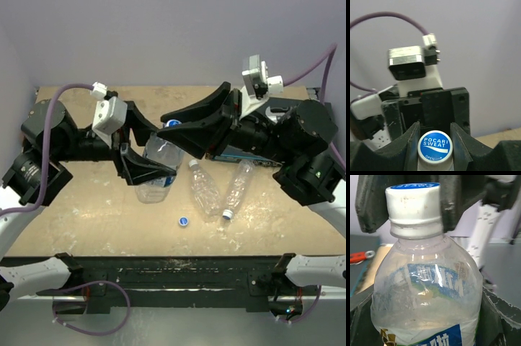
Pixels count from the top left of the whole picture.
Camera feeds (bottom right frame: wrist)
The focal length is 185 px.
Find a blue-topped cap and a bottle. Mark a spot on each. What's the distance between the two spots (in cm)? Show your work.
Blue-topped cap: pixel (414, 205), depth ≈ 8.3 cm
Bottle: pixel (428, 288), depth ≈ 9.1 cm
Offset in the image plane ≈ 3.9 cm
Depth offset = 9.1 − 8.3 = 0.8 cm
Distance = √(offset in the image plane² + depth offset²) = √(3.9² + 0.8²) = 4.0 cm
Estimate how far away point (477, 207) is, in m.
0.80
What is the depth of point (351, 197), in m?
0.74
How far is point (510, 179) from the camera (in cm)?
42.2
